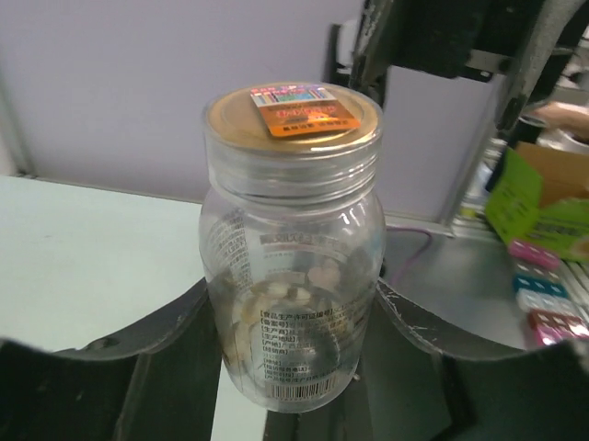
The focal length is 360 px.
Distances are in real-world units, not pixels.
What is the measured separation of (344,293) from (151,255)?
63.9cm

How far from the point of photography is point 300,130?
0.075m

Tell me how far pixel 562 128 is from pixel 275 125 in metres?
1.082

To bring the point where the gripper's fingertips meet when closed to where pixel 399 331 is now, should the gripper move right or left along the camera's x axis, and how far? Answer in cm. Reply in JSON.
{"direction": "right", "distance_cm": 2.6}

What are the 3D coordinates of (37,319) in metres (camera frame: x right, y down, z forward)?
(-0.391, 0.144, 0.534)

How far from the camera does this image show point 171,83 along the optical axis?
71.6 cm

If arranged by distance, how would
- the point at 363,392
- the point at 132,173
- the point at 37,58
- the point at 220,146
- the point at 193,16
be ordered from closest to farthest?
the point at 220,146 → the point at 363,392 → the point at 193,16 → the point at 37,58 → the point at 132,173

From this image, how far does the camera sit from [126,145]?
803mm

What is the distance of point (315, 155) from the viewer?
0.072 metres

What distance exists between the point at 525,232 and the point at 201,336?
835 millimetres

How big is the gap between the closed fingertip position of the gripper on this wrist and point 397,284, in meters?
0.570

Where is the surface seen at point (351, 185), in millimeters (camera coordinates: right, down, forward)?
(12, -8, 79)

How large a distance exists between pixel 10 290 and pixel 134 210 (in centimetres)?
26.3

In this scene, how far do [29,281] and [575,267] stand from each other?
3.521 feet

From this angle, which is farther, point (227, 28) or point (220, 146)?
point (227, 28)

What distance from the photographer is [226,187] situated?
0.081 m

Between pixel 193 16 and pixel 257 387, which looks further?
pixel 193 16

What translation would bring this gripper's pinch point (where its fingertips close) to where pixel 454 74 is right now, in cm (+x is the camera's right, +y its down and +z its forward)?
(9.0, -10.1, 5.0)

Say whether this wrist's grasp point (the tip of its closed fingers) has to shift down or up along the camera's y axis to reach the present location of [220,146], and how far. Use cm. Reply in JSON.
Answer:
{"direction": "up", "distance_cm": 3.4}

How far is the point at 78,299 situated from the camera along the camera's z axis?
0.569 m

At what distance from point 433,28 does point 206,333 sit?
0.632 ft

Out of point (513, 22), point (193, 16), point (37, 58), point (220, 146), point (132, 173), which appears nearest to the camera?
point (220, 146)

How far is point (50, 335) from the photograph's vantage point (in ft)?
1.693

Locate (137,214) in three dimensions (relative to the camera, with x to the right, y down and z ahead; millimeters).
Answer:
(-339, -19, 758)

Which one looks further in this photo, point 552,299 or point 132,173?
point 132,173

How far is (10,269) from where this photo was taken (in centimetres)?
60.3

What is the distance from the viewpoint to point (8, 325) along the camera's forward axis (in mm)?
521
